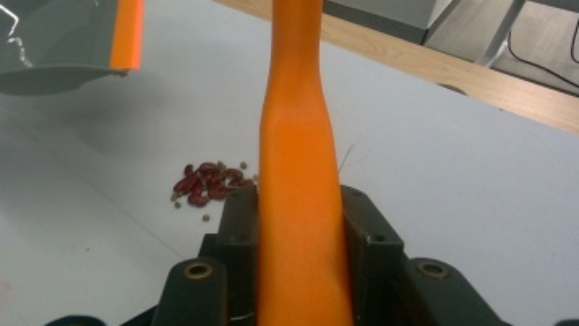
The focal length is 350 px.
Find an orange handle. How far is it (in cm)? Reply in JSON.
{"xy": [300, 163], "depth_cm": 9.9}
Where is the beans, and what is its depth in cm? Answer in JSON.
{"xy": [208, 182], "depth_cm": 27.6}
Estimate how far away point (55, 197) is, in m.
0.274
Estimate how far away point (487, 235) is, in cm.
24.9
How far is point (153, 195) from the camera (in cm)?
27.4
